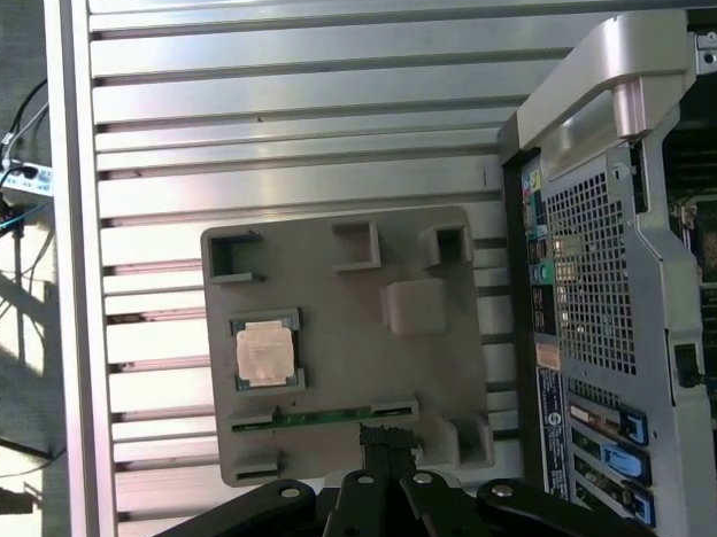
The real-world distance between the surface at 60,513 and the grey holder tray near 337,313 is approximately forty-nine inches.
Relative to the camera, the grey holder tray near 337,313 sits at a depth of fourteen inches.
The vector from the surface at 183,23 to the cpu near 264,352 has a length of eleven inches.
